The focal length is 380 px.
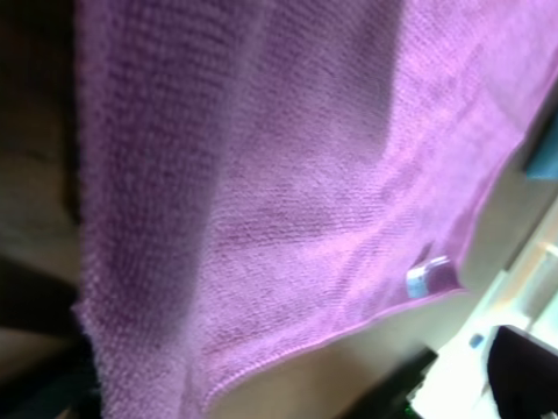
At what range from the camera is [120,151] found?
0.07m

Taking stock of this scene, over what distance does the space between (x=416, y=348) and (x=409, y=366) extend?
4.2 cm

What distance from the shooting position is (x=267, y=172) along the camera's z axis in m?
0.10

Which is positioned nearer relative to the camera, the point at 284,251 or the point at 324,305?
the point at 284,251

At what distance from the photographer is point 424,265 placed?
0.858 feet

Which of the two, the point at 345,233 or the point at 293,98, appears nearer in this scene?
the point at 293,98

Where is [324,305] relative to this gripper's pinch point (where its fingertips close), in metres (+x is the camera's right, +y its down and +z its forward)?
(0.015, 0.009, 0.075)

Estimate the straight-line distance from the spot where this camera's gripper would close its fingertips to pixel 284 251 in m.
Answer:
0.04

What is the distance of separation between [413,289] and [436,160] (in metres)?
0.12

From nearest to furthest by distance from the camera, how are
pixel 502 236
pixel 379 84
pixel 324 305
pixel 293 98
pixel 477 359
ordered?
1. pixel 293 98
2. pixel 379 84
3. pixel 324 305
4. pixel 502 236
5. pixel 477 359

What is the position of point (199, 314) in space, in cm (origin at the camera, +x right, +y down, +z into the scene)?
(-2.3, 3.1, 11.1)

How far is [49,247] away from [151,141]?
0.097 ft

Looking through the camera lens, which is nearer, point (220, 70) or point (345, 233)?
point (220, 70)

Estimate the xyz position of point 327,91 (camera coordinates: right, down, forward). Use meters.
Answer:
(0.013, -0.032, 0.101)

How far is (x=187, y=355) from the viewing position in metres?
0.11

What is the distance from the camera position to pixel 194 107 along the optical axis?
0.232 ft

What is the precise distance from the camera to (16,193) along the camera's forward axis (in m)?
0.07

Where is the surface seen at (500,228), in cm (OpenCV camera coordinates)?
(29.1, 2.5, 47.5)

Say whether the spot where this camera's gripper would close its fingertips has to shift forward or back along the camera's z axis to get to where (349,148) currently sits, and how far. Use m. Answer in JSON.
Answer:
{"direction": "forward", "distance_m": 0.026}

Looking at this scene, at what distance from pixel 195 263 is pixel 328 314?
0.10 m

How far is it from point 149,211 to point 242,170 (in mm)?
28

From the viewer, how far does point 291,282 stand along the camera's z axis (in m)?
0.14

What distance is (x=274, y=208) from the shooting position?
0.363 ft

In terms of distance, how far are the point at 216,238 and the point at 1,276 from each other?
4.5 centimetres

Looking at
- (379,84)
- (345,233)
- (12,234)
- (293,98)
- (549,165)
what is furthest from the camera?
(549,165)

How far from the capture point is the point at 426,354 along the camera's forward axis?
57.1 cm

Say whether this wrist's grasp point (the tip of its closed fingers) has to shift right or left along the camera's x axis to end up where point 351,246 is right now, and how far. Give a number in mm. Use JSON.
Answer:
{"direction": "right", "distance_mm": 25}
